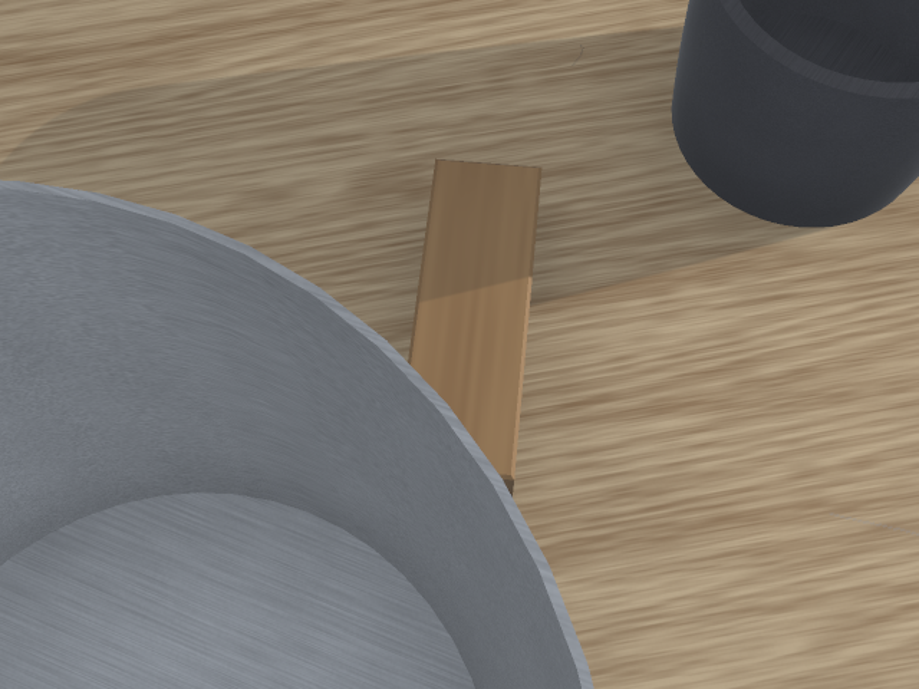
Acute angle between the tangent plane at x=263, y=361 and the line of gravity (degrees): 4 degrees
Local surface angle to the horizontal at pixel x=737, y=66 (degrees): 89 degrees
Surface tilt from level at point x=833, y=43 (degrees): 0 degrees
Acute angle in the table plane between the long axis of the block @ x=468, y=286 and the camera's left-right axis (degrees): 84 degrees
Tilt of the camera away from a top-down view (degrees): 22 degrees
